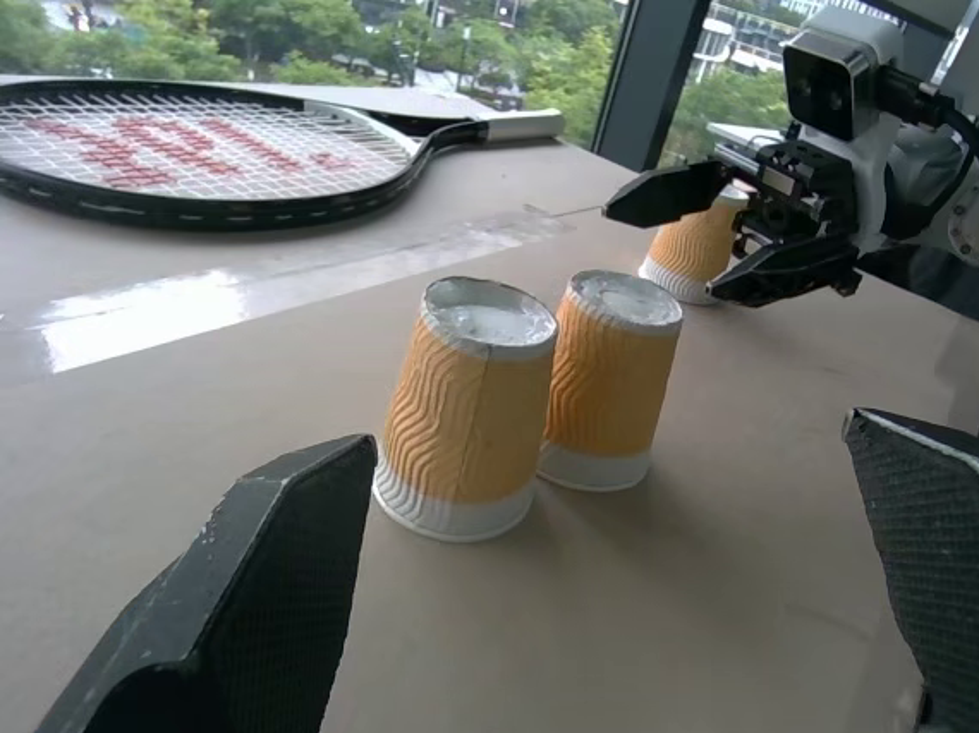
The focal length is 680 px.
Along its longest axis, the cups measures 10.3 cm.
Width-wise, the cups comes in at 5.9 cm.
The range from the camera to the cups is 24.4 cm.
